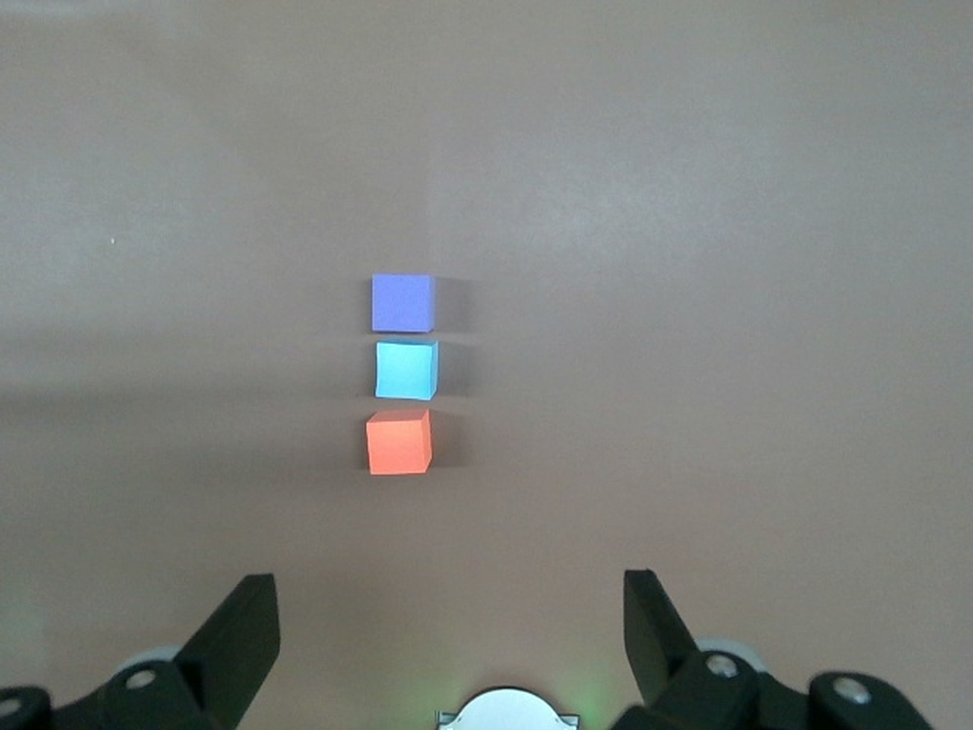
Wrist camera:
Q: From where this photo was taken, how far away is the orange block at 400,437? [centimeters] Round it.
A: 66
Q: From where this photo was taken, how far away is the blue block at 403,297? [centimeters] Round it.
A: 63
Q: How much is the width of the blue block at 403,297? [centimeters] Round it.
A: 7
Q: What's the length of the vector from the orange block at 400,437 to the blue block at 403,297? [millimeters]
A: 155
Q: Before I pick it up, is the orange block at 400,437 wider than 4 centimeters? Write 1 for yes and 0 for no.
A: 1
